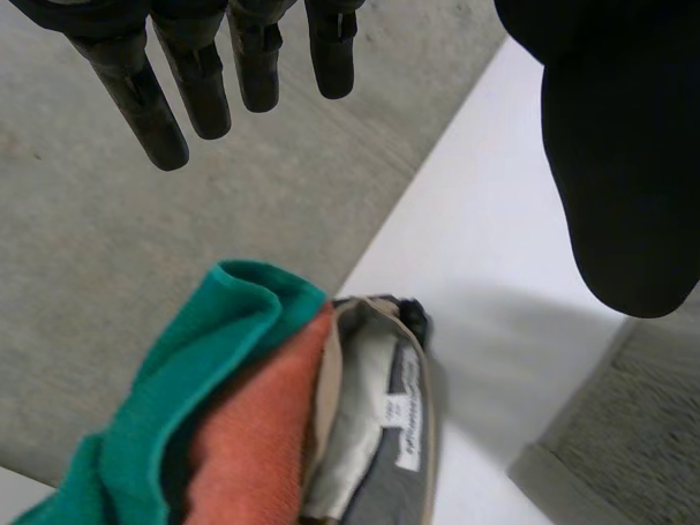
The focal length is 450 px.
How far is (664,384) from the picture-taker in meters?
0.178

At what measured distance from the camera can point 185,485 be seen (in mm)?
259

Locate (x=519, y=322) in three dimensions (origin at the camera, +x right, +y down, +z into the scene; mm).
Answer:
(99, 35, 265)

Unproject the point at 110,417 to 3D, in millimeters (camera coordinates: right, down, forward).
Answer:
(-294, 189, 545)

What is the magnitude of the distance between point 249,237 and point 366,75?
253 mm

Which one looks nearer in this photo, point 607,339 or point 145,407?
point 607,339

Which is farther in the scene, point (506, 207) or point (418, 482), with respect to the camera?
point (506, 207)

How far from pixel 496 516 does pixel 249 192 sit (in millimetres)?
450

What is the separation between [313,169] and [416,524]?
43.6 cm

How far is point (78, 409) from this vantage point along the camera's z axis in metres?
0.535

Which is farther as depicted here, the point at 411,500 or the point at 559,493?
the point at 411,500

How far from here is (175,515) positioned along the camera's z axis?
24.9 cm

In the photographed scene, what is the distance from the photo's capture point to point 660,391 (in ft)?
0.584

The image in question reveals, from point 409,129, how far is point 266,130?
0.188 m

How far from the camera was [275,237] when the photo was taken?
22.58 inches

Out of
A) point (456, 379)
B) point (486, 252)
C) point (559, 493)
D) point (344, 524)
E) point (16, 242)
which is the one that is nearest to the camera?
point (559, 493)

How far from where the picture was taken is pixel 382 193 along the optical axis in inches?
23.79

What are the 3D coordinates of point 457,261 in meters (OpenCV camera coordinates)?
(0.087, -0.001, 0.368)

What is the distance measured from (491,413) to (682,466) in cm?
9.4

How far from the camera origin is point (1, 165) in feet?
1.591

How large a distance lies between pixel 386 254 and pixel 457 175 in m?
0.118

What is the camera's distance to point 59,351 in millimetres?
522

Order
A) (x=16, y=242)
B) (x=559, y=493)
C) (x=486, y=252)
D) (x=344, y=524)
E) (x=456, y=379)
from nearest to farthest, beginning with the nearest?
(x=559, y=493)
(x=344, y=524)
(x=456, y=379)
(x=486, y=252)
(x=16, y=242)
